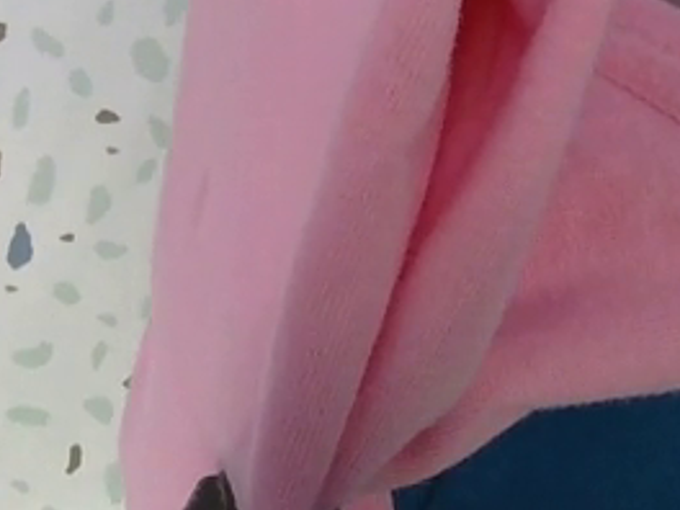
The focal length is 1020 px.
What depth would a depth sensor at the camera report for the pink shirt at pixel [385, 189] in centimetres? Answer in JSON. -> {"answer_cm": 11.5}
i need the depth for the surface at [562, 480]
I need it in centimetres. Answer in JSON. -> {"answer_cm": 33.9}
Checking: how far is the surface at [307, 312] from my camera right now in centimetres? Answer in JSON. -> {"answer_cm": 11.4}
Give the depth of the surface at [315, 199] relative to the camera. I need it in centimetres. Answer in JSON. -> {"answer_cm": 11.4}
